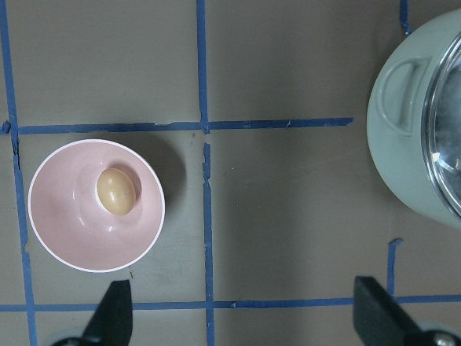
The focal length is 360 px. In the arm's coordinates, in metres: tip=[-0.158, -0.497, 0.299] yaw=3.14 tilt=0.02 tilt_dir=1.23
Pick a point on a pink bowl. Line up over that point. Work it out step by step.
Pink bowl: pixel (93, 240)
Spot straight below the gripper: (223, 174)
Error right in the image ~ -0.161 m
Error up in the image ~ -0.076 m
Image right, in the arm's axes = (cos(yaw), sin(yaw)) = (cos(3.14), sin(3.14)) = (-1.000, 0.002)
Image up, in the arm's axes = (-sin(yaw), cos(yaw)) = (-0.002, -1.000)
Move = error right * image right + error up * image up = -0.161 * (-1.000, 0.002) + (-0.076) * (-0.002, -1.000) = (0.161, 0.076) m
Target = tip + move = (-0.158, -0.497) + (0.161, 0.076) = (0.003, -0.421) m
Length of the move = sqrt(0.161**2 + 0.076**2) = 0.178 m
Lined up to begin with (within 0.02 m)? 0.178 >= 0.02, so no
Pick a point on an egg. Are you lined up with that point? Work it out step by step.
Egg: pixel (114, 185)
Spot straight below the gripper: (223, 174)
Error right in the image ~ -0.129 m
Error up in the image ~ -0.005 m
Image right, in the arm's axes = (cos(yaw), sin(yaw)) = (cos(3.14), sin(3.14)) = (-1.000, 0.002)
Image up, in the arm's axes = (-sin(yaw), cos(yaw)) = (-0.002, -1.000)
Move = error right * image right + error up * image up = -0.129 * (-1.000, 0.002) + (-0.005) * (-0.002, -1.000) = (0.129, 0.005) m
Target = tip + move = (-0.158, -0.497) + (0.129, 0.005) = (-0.029, -0.492) m
Length of the move = sqrt(0.129**2 + 0.005**2) = 0.129 m
Lined up (within 0.02 m)? 0.129 >= 0.02, so no
